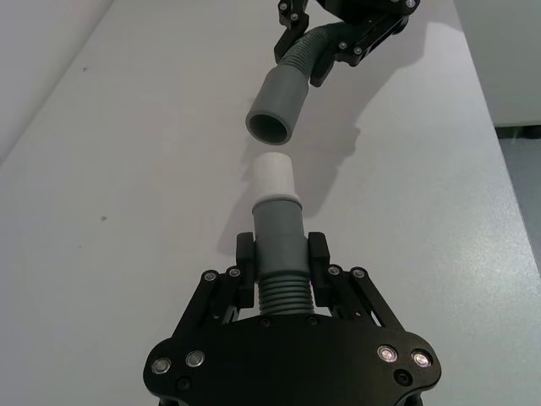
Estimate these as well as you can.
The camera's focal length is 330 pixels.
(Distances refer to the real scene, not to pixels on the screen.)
I want to know how far the spot at (216, 140) is from the spot at (177, 283). Roughly is fine.
=> 153 mm.
Find the real distance, not the image one, between the spot at (483, 127) and the spot at (408, 207). Roughly is fine.
=> 124 mm.
For this image, is the spot at (305, 151) less than 100 mm away from the camera? (Y/N)
=> N.
Range to the spot at (472, 88)? Roughly is fine.
=> 340 mm.
Does the camera see the spot at (177, 283) from a shorter distance than the spot at (216, 140)? (Y/N)
=> Y.
The spot at (408, 207) is how far from the camera? Roughly is fine.
=> 256 mm.
Which lies at the greater depth: the spot at (413, 262) or the spot at (483, 127)?
=> The spot at (483, 127).
How long would a straight line from the spot at (413, 262) to the spot at (305, 151) be? Roughly is fine.
=> 134 mm.
